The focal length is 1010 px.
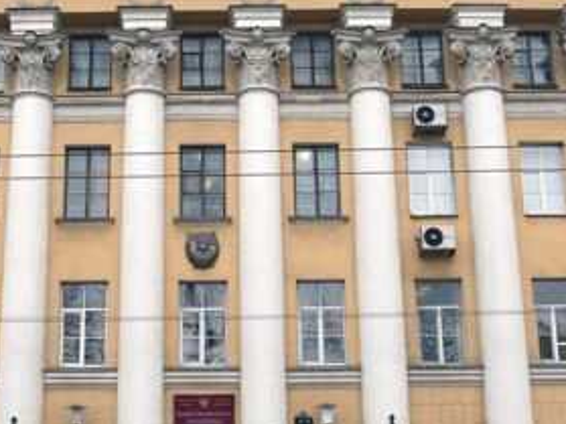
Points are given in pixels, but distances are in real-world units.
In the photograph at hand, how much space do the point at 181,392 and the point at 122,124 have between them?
21.1ft

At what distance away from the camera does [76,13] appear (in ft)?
77.7

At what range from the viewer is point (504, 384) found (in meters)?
22.2

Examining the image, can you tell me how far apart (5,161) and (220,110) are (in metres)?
5.19

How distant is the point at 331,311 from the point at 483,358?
3.47 metres

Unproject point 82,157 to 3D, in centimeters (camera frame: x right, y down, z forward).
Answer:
(-474, -129, 2357)

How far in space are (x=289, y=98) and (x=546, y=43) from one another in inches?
255

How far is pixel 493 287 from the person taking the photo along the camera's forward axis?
897 inches

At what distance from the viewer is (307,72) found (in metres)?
24.6

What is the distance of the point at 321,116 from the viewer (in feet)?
79.2

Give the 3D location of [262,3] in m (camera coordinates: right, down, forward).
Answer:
(-0.49, -4.94, 23.96)

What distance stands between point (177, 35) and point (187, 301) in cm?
634

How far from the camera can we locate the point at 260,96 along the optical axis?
77.5ft

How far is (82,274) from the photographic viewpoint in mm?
22684

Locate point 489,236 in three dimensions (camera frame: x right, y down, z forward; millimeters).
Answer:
(4609, 546, 23077)

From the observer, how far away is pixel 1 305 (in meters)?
22.2

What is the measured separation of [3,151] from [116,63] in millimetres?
3409

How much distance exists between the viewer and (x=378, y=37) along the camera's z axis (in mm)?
23937
